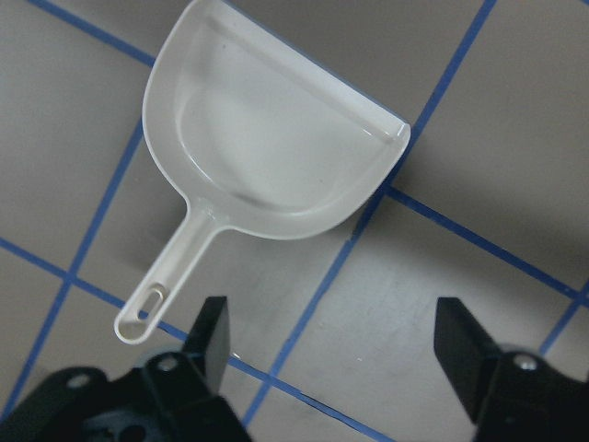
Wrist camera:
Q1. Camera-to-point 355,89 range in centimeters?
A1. 40.6 centimeters

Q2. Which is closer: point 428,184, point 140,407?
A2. point 140,407

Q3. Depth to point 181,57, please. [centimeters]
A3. 39.4 centimeters

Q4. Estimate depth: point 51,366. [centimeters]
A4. 44.4 centimeters

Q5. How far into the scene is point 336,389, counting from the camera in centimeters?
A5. 43.9 centimeters

